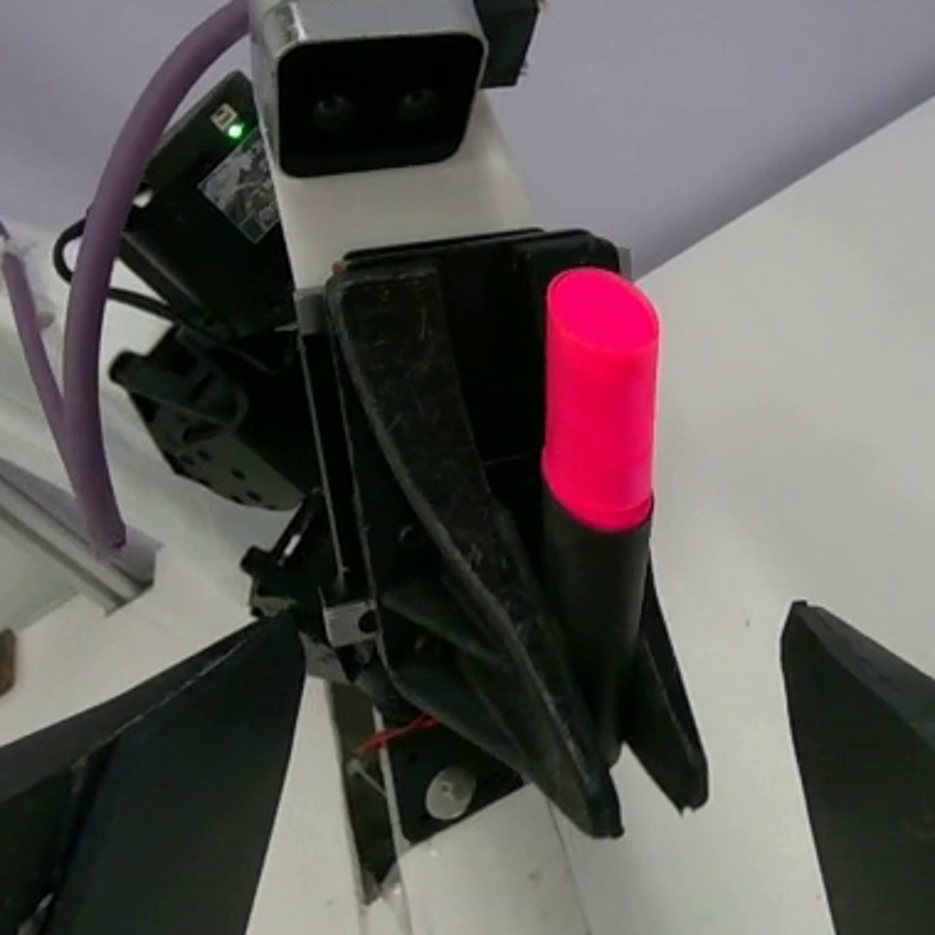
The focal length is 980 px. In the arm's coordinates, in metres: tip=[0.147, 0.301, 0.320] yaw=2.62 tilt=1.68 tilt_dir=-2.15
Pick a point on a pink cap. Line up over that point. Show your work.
Pink cap: at (600, 437)
Going straight down, the gripper lands at: (675, 804)
Gap right in the image: about 0.018 m, after correcting for the viewing angle (in raw pixels, the point is left of the landing spot)
Gap up in the image: about 0.021 m
Image right, in the arm's axes = (cos(yaw), sin(yaw)) = (cos(2.62), sin(2.62)) = (-0.867, 0.498)
Image up, in the arm's axes = (-sin(yaw), cos(yaw)) = (-0.498, -0.867)
Move = gap right * image right + gap up * image up = 0.018 * (-0.867, 0.498) + 0.021 * (-0.498, -0.867) = (-0.026, -0.009) m
Goal = tip + move = (0.147, 0.301) + (-0.026, -0.009) = (0.121, 0.292) m
Distance to move = sqrt((-0.026)^2 + (-0.009)^2) = 0.028 m
Lined up before moving (within 0.02 m)? 0.028 >= 0.02, so no
